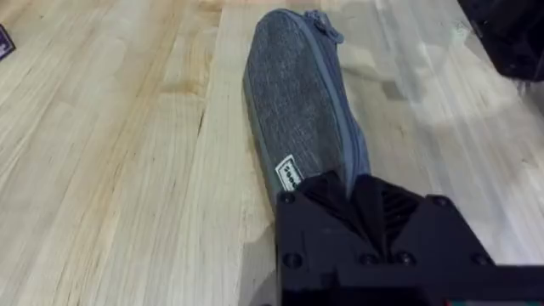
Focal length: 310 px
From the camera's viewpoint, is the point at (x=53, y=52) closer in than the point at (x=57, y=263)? No.
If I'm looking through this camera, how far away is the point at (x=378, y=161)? 306 mm.
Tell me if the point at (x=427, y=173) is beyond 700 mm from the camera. No.
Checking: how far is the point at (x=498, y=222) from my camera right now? 288 mm.
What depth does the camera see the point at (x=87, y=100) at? 293 mm.
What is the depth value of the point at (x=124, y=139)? 275 mm.
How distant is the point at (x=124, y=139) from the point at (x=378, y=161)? 240 mm.
